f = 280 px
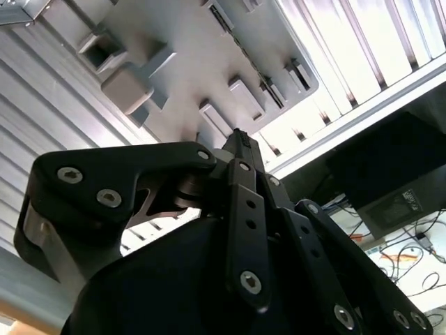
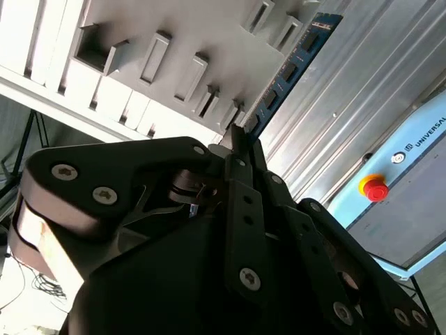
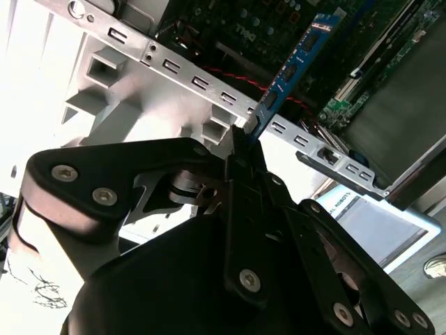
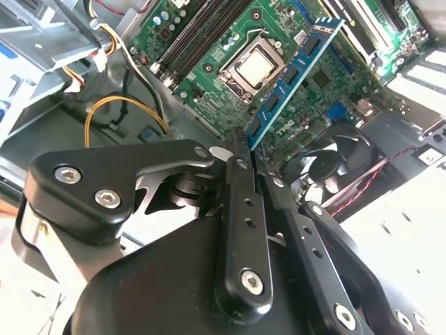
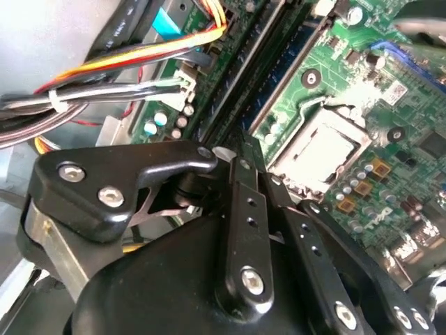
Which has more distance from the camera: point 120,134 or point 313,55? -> point 120,134
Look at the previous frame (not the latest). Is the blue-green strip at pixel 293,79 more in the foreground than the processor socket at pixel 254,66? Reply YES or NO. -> YES
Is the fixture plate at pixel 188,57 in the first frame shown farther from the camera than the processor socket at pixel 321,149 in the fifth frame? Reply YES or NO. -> YES
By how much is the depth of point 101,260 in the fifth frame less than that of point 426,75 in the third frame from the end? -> 226mm
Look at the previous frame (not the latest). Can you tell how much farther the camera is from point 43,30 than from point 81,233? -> about 136mm
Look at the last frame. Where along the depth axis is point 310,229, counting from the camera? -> about 97mm
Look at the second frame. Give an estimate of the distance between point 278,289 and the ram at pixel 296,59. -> about 115mm
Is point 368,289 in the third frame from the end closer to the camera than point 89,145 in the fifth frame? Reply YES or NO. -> YES
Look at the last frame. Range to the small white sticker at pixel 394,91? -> about 170mm
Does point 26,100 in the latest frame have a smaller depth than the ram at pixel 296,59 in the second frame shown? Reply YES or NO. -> YES
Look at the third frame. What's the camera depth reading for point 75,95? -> about 343mm
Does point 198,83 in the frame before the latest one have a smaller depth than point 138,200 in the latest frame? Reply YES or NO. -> NO
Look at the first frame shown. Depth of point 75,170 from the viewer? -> about 79mm
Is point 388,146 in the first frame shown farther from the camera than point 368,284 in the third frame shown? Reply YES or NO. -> YES
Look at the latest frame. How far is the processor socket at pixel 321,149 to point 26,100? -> about 165mm
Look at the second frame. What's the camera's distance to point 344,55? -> about 307mm
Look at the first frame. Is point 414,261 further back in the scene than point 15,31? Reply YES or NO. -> YES
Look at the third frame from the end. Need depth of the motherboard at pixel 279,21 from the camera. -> about 308mm
